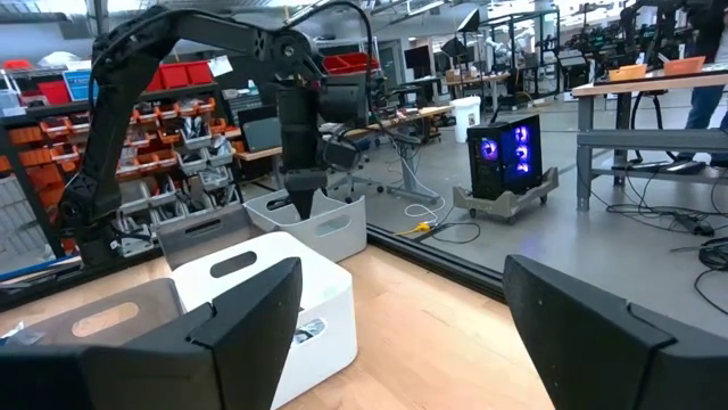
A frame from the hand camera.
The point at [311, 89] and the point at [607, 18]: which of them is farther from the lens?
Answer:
the point at [607, 18]
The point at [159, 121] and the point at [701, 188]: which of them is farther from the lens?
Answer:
the point at [701, 188]
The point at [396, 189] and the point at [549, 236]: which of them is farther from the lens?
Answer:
the point at [396, 189]
